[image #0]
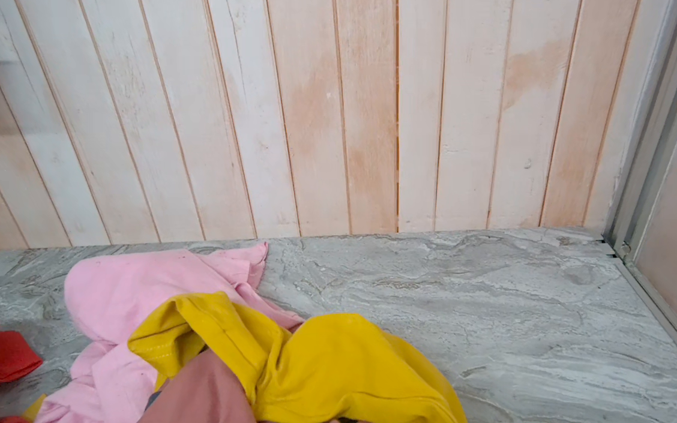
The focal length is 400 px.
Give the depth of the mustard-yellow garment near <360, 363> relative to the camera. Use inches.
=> 9.7
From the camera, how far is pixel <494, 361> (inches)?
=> 13.3
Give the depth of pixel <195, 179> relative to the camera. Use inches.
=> 21.7
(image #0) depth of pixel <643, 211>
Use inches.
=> 18.7
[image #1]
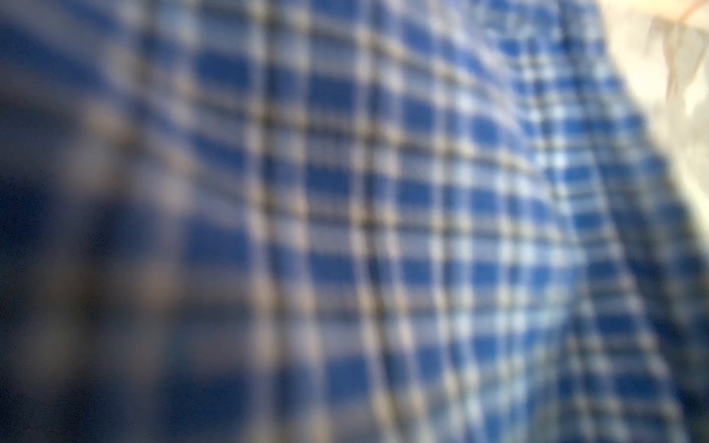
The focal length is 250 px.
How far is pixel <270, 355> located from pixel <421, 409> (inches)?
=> 2.2
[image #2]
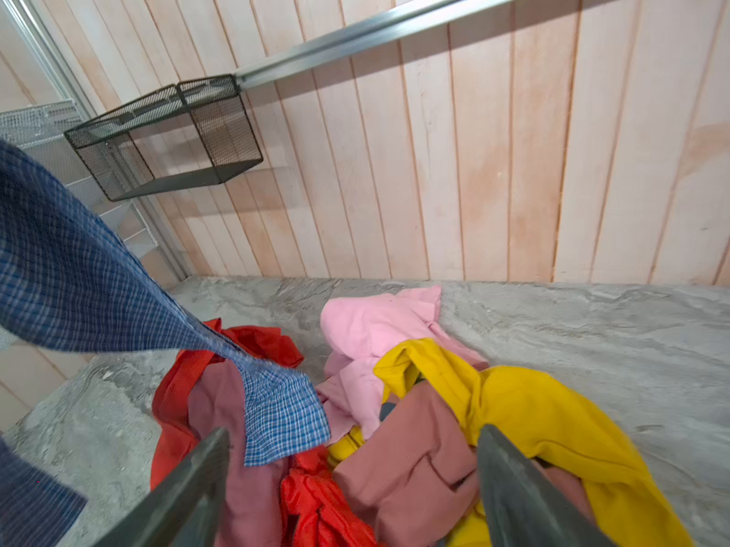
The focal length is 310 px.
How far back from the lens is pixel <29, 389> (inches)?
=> 23.4
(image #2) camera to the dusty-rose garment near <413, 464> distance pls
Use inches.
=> 10.5
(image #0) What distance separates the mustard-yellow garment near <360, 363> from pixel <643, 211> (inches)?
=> 16.9
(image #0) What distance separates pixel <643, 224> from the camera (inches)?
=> 18.9
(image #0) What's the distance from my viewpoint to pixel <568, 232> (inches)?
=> 19.3
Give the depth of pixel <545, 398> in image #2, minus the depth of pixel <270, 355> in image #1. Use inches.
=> 7.8
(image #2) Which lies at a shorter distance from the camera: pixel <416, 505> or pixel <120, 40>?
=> pixel <416, 505>
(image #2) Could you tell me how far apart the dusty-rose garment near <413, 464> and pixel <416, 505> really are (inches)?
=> 1.1
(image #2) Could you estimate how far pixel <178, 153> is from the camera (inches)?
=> 25.7
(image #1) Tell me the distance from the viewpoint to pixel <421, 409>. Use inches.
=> 3.3
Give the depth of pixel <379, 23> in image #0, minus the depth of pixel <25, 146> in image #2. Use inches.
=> -2.8
